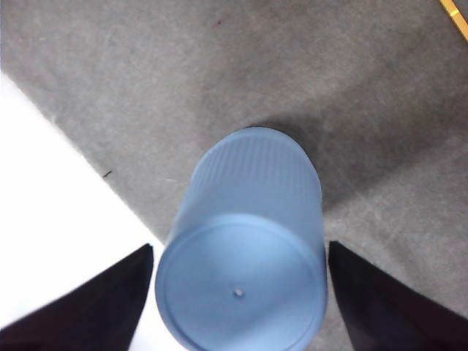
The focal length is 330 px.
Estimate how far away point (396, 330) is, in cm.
7.8
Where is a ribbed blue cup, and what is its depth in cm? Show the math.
Pixel: (241, 278)
Edge pixels: (168, 239), (323, 239)
Apparent span = 323 - 168 = 155 px
True span: about 5.3 cm
Distance = focal length * true span / apparent span = 330 * 5.3 / 155 = 11.3 cm
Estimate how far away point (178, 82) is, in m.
0.24
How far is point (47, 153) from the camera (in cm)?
26.4
